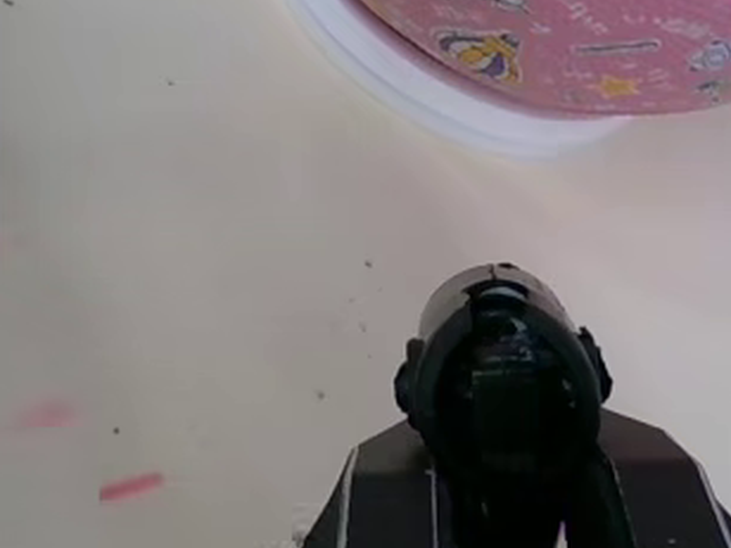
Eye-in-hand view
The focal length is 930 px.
The surface at (x=428, y=5) sits 200 mm from the camera.
Between the surface at (x=582, y=39) and the surface at (x=589, y=167), the distance is 86 mm.
Relative to the camera, the surface at (x=582, y=39) sits at a depth of 190 mm.
Between the surface at (x=528, y=48) and the surface at (x=395, y=181), the more distant from the lens is the surface at (x=395, y=181).
From the viewpoint of this photo, the surface at (x=589, y=167) is 272 mm away.
From where the picture was taken, the surface at (x=67, y=359) is about 179 mm away.
The 3D distance between the surface at (x=67, y=359) and the surface at (x=428, y=5) comes to 103 mm.
The vector from the surface at (x=539, y=373) to the surface at (x=528, y=48) has a length of 131 mm.
